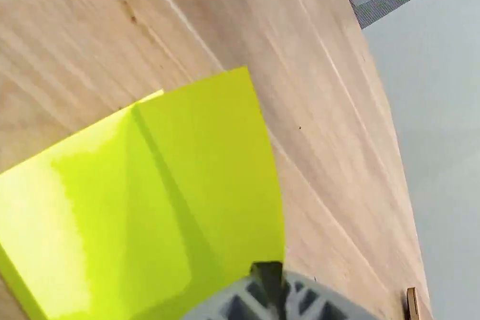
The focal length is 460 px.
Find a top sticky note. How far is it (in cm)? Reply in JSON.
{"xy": [205, 176], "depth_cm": 13.4}
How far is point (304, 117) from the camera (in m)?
0.33
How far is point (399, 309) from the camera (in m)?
0.46
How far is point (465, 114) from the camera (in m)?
2.96
